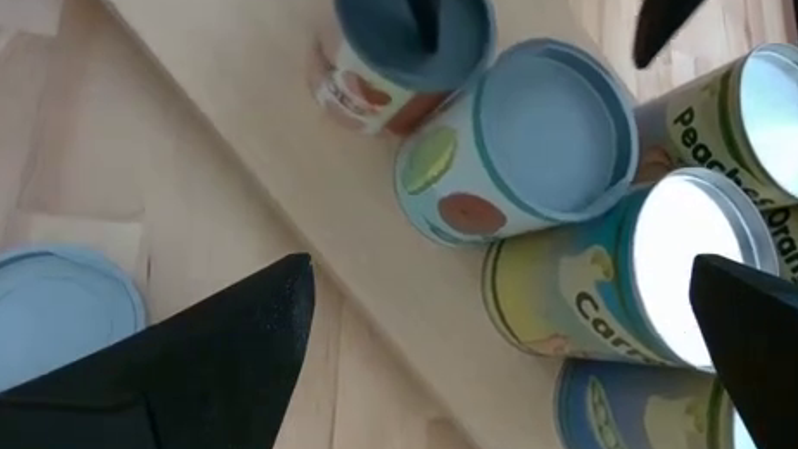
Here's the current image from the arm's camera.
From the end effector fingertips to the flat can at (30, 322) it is 18.9 centimetres.
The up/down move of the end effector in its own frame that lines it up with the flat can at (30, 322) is 6.2 centimetres down.
